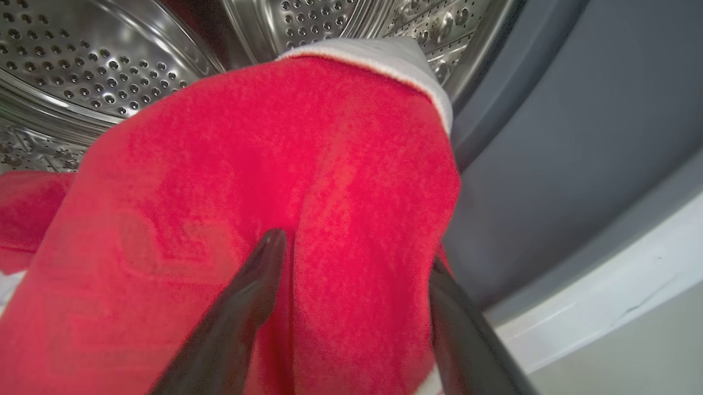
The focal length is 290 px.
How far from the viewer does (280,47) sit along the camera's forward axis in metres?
0.335

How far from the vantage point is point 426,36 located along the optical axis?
0.967ft

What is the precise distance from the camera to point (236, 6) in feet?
0.956

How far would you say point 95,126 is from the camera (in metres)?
0.322

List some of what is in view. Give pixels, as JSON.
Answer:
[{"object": "grey ring", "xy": [554, 130]}, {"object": "steel drum", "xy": [83, 59]}]
